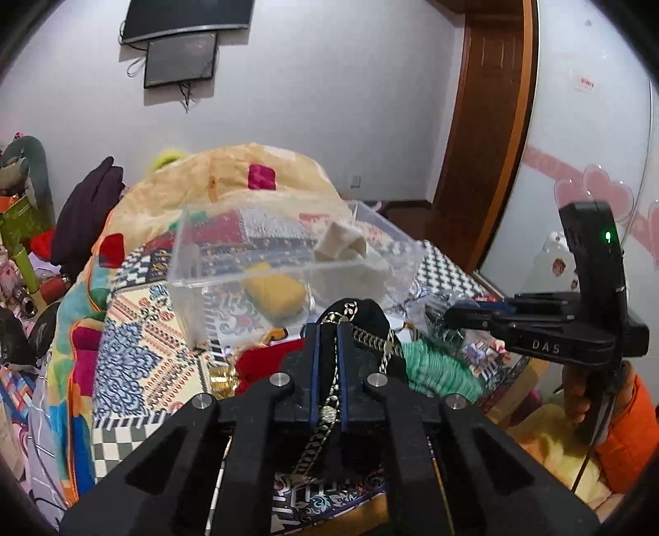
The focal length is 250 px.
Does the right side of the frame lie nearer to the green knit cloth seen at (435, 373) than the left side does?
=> yes
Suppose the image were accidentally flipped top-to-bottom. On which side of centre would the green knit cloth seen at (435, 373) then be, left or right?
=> right
